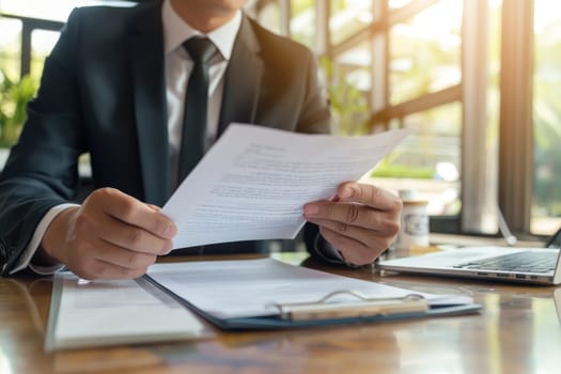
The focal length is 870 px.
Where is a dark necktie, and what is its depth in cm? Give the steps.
Pixel: (196, 105)
Edge pixels: (180, 182), (202, 37)
Apparent size = sqrt((202 - 180)^2 + (182 - 37)^2) = 147 px
Real size ≈ 20.5 cm
Distance from the camera = focal length * real size / apparent size = 870 * 20.5 / 147 = 121.3 cm
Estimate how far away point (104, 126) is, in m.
1.197
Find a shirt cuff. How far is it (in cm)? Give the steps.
Pixel: (36, 244)
Edge pixels: (30, 268), (57, 205)
Apparent size = sqrt((57 - 30)^2 + (268 - 205)^2) = 69 px
Real size ≈ 7.1 cm
Distance from the camera = focal length * real size / apparent size = 870 * 7.1 / 69 = 89.5 cm
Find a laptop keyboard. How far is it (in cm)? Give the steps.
Pixel: (516, 263)
Edge pixels: (454, 266), (556, 261)
Apparent size = sqrt((556 - 454)^2 + (266 - 261)^2) = 102 px
Real size ≈ 11.4 cm
Distance from the camera = focal length * real size / apparent size = 870 * 11.4 / 102 = 97.2 cm
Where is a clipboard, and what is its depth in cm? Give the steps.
Pixel: (296, 310)
Edge pixels: (149, 278), (476, 310)
Apparent size = sqrt((476 - 149)^2 + (310 - 278)^2) = 329 px
Real size ≈ 26.9 cm
Distance from the camera = focal length * real size / apparent size = 870 * 26.9 / 329 = 71.1 cm
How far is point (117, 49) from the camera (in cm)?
125.3
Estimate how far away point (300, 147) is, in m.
0.765
